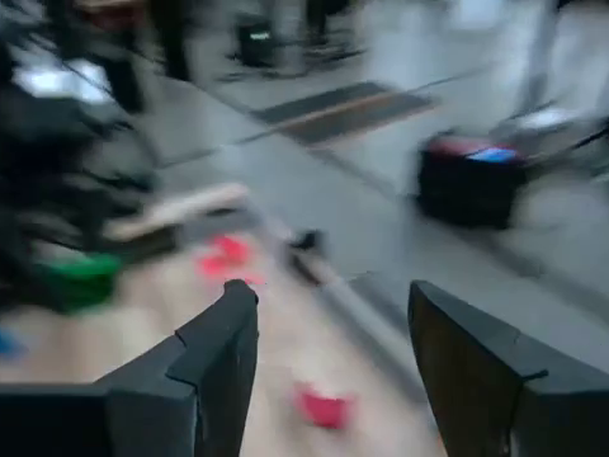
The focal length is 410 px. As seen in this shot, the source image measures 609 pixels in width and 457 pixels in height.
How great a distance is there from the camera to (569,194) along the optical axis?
245.8 cm

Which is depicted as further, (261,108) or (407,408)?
(261,108)

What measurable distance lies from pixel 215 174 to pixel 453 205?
160.2cm

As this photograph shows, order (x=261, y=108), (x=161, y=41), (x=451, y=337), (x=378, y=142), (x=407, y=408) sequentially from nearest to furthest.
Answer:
1. (x=451, y=337)
2. (x=407, y=408)
3. (x=378, y=142)
4. (x=261, y=108)
5. (x=161, y=41)

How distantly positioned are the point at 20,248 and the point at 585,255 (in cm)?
231.4

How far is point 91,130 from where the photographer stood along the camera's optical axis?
0.281m

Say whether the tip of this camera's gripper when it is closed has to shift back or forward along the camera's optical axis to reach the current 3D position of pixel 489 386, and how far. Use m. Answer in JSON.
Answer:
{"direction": "back", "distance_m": 0.042}

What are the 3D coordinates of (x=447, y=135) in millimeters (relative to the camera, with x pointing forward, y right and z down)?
(2233, 766, -500)

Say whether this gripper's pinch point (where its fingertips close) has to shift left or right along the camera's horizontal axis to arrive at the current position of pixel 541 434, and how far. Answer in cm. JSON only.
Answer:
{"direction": "right", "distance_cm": 2.5}

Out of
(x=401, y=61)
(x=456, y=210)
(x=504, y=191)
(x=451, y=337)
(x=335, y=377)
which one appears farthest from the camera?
(x=401, y=61)

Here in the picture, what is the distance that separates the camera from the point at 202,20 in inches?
222.23

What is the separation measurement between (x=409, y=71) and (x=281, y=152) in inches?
89.21

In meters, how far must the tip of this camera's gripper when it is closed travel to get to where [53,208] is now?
0.253

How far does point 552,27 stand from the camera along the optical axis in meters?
3.187

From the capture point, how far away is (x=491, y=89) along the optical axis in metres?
4.033

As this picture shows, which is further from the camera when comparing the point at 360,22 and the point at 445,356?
the point at 360,22

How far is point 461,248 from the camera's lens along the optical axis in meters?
2.083

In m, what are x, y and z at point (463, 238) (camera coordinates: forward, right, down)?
(2.153, 0.825, 0.050)

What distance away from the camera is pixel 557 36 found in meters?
3.270

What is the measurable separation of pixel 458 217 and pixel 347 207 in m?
0.628

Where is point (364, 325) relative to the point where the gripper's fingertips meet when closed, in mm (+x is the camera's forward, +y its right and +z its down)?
(425, 71, 106)

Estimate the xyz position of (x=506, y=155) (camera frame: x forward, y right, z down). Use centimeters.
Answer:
(201.3, 97.8, -35.3)

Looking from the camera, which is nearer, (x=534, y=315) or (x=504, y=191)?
(x=534, y=315)

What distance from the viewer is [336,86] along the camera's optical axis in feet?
14.615

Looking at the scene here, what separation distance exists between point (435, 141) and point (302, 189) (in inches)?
35.02

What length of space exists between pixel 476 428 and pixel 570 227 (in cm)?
251.3

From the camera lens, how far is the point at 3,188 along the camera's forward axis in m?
0.262
